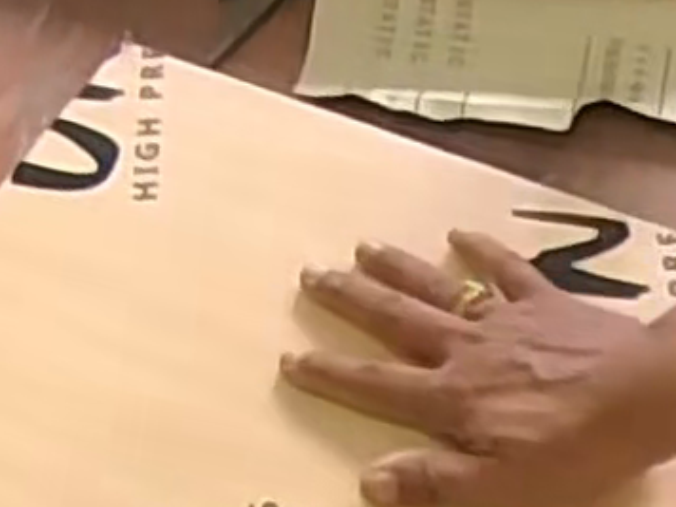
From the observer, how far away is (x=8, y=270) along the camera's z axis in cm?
64.3

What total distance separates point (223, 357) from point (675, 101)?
275mm

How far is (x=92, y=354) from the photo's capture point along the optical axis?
0.617 m

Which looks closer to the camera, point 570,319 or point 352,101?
point 570,319

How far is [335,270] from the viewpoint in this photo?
63.9 cm

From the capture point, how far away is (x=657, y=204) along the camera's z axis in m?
0.654

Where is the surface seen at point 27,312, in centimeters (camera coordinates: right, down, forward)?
(-14.9, 2.8, 63.0)

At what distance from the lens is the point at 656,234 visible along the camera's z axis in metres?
0.636

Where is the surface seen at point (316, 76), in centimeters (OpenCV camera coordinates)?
(-1.3, -10.1, 75.2)

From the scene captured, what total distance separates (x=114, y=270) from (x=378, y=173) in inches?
5.63

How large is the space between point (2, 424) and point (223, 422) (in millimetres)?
100

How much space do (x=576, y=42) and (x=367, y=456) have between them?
0.275 meters

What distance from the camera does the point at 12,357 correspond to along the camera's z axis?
61.5 cm

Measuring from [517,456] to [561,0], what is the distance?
11.44 inches

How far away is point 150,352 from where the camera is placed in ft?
2.021

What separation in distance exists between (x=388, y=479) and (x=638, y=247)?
0.178 metres

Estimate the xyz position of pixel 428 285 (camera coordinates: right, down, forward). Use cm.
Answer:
(4.2, 1.5, 60.8)

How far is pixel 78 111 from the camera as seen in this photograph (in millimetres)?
712

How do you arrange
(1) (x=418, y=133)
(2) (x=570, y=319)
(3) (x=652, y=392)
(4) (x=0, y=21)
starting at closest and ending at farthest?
(3) (x=652, y=392) < (2) (x=570, y=319) < (1) (x=418, y=133) < (4) (x=0, y=21)

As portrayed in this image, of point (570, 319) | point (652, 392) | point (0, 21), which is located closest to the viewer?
point (652, 392)

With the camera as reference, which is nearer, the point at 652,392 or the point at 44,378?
the point at 652,392

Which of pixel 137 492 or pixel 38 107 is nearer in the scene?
pixel 137 492

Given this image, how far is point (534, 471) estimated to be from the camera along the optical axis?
1.753 ft
